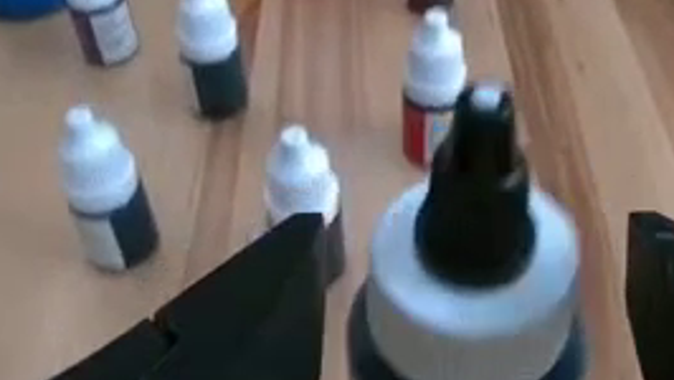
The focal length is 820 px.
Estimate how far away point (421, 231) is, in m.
0.100
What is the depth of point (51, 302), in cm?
21.1
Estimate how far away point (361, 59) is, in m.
0.284
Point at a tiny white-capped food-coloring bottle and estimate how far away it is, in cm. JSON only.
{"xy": [107, 201], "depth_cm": 20.0}
